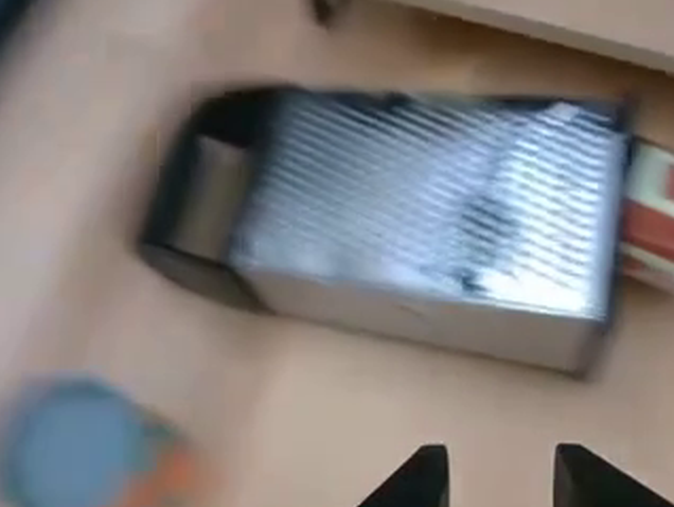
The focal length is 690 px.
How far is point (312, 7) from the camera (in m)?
0.419
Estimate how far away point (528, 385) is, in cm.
34.8
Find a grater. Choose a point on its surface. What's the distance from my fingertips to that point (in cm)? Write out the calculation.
Where the fingertips would meet: pixel (498, 470), depth ≈ 11.0 cm
Grater: pixel (418, 228), depth ≈ 30.7 cm
Forward = object depth - fingertip depth = 30.7 - 11.0 = 19.7 cm
Right of the fingertips ≈ -1.7 cm
Down from the fingertips ≈ -7.4 cm
Straight-line distance = sqrt(forward^2 + right^2 + down^2) = sqrt(19.7^2 + (-1.7)^2 + (-7.4)^2) = 21.1 cm
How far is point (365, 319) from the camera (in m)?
0.340
